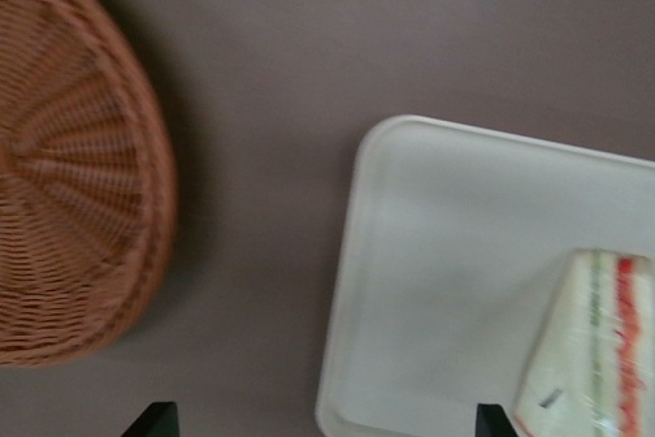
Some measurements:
**Does the hand have to go higher or lower in its camera image to point at the cream-beige rectangular tray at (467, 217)? Answer in a sentence.**
To point right at the cream-beige rectangular tray, the image-frame shift for the gripper is up.

**Estimate the sideways and vertical offset of the basket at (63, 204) from the gripper's line of sight. Give it in centimeters. Answer in a sentence.**
Depth aside, aligning with the basket needs a move of 20.3 centimetres left and 5.0 centimetres up.

**how far left-right is the cream-beige rectangular tray relative to the hand
Give it in centimeters. Answer in a sentence.**
The lateral offset of the cream-beige rectangular tray from the gripper fingertips is 7.9 centimetres right.

**How far forward until the jaws are level with the basket (centimeters)? Answer in a sentence.**
The forward offset of the basket from the gripper's fingertips along the approach axis is 20.3 centimetres.

